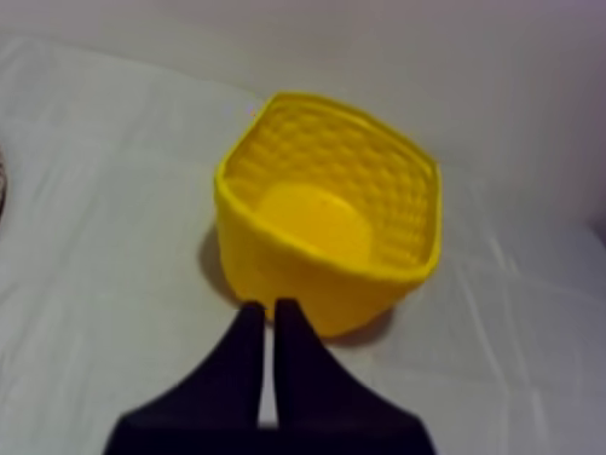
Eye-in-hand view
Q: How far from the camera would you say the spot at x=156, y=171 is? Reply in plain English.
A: The camera is separated from the spot at x=156, y=171 by 452mm.
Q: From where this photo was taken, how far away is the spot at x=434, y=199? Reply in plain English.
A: The spot at x=434, y=199 is at a depth of 416mm.
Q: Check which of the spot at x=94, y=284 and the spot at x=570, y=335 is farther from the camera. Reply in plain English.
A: Comparing how far the spot at x=94, y=284 and the spot at x=570, y=335 are from the camera, the farther is the spot at x=570, y=335.
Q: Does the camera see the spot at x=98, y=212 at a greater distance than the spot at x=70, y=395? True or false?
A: True.
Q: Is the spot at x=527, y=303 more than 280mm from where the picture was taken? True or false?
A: True.
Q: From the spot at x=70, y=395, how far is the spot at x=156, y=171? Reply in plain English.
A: The actual distance between the spot at x=70, y=395 and the spot at x=156, y=171 is close to 246mm.
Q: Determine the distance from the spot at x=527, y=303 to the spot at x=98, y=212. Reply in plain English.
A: Taking depth into account, the spot at x=527, y=303 and the spot at x=98, y=212 are 482mm apart.
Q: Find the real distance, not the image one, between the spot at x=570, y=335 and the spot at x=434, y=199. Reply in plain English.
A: The real-world distance between the spot at x=570, y=335 and the spot at x=434, y=199 is approximately 282mm.
